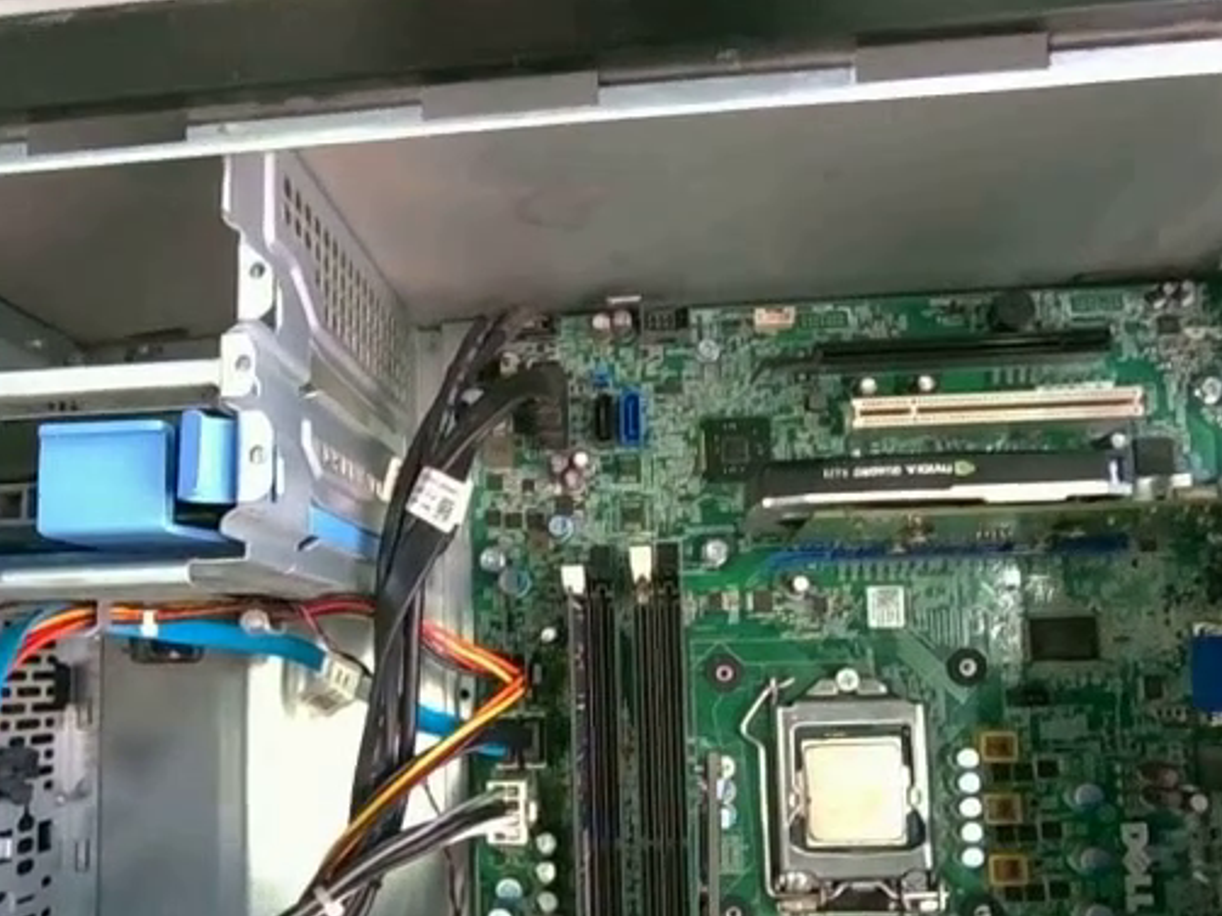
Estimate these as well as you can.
A grasp on the processor socket seen at [846, 820] requires a jaw opening of about 0.050 m.
The camera's distance to the motherboard comes out to 0.306 m.
Measured from the camera, the processor socket seen at [846, 820] is 0.299 m away.
